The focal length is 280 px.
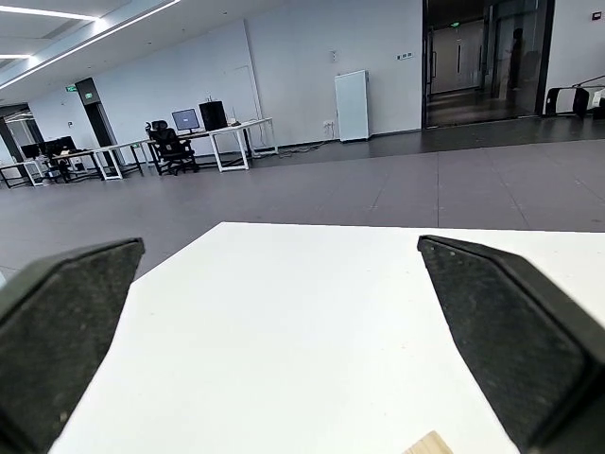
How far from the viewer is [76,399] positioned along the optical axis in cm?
6.6

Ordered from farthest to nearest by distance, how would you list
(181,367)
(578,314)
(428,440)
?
(181,367), (428,440), (578,314)

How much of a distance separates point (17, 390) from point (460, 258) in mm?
99

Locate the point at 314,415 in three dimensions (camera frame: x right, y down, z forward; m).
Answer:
(0.013, 0.147, 0.238)

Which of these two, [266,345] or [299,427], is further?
[266,345]

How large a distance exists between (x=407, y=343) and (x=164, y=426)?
0.781ft

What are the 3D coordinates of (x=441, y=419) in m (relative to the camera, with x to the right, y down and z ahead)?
(0.109, 0.138, 0.218)

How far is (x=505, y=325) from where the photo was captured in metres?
0.06

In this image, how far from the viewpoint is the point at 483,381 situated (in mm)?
71

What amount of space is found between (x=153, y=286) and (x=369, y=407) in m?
0.41

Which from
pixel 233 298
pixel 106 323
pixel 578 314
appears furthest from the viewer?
pixel 233 298

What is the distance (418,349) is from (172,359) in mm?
267

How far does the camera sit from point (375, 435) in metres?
0.21

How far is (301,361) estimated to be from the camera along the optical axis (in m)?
0.29

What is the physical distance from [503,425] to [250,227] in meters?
0.67

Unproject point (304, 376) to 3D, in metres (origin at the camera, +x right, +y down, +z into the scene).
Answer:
(0.005, 0.133, 0.275)

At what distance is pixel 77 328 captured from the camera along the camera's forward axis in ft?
0.22

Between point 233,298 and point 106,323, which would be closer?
point 106,323

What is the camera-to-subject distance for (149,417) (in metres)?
0.26

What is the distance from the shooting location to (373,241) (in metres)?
0.51

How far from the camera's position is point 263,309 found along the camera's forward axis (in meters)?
0.39
